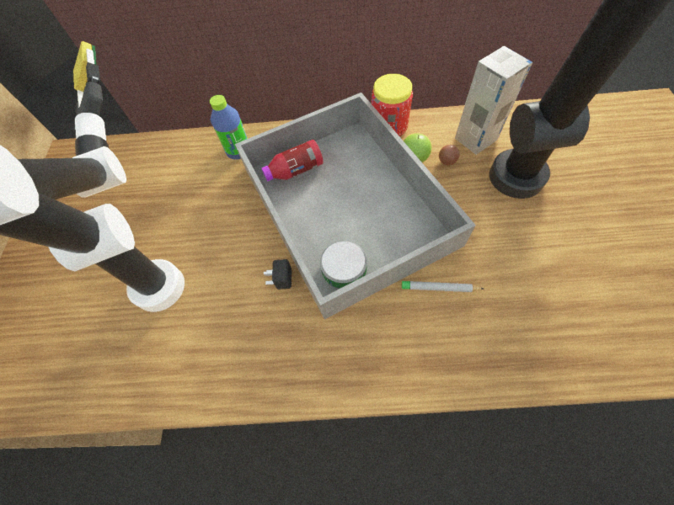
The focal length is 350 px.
Q1. What is the Euclidean distance between the bottle at (227, 125) and the charger at (280, 274)? A rough figure will do. Tell me briefly.
A1. Roughly 344 mm.

Q2. Distance from the surface at (531, 361) to the box at (491, 98)? A rough figure will do. Tell me briefly.
A2. Approximately 474 mm.

Q3. From the camera, how far is the surface at (120, 492)? A rough figure will do. Answer in a sentence.
A3. It's about 1193 mm away.

Q4. How much distance separates the camera from the surface at (286, 194)? A rough figure will do. Tell me briefly.
A4. Roughly 754 mm.

Q5. Please report the distance between the lens and the bottle at (227, 125). A rough figure will do. Tell me briefly.
A5. Estimated at 730 mm.

Q6. How much distance separates the camera from the ball at (449, 155)? A rough figure will do. Answer in a sentence.
A6. The depth is 735 mm.

Q7. Depth of the charger at (280, 274) from the viewer? A rough figure will do. Answer in a sentence.
A7. It's roughly 620 mm from the lens.

Q8. The surface at (604, 469) and the box at (491, 98): which of them is farther from the lens? Answer in a sentence.
A8. The farther one is the surface at (604, 469).

